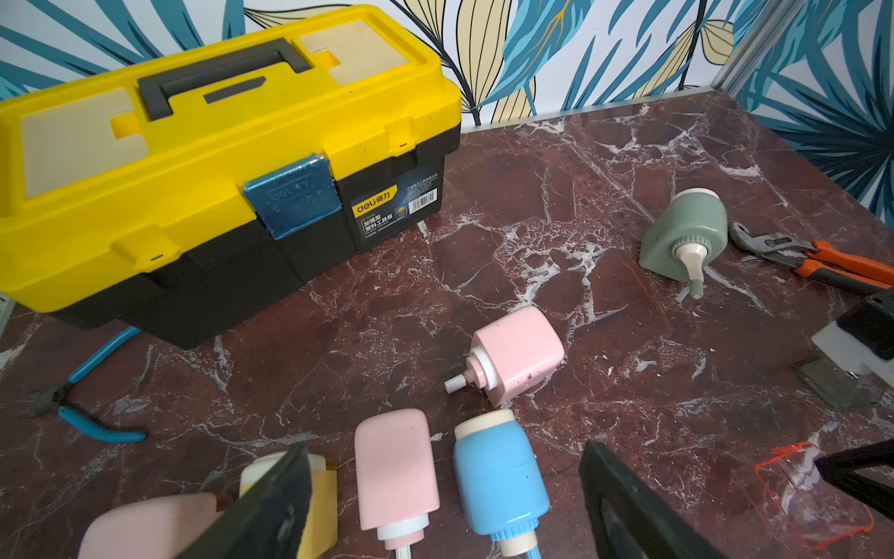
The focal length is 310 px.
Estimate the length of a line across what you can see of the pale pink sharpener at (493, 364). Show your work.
Real size: about 11.5 cm
Edge pixels: (447, 392), (553, 329)
Apparent size = sqrt((553 - 447)^2 + (392 - 329)^2) = 123 px
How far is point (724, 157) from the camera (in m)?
0.512
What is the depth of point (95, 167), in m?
0.208
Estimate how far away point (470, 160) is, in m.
0.488
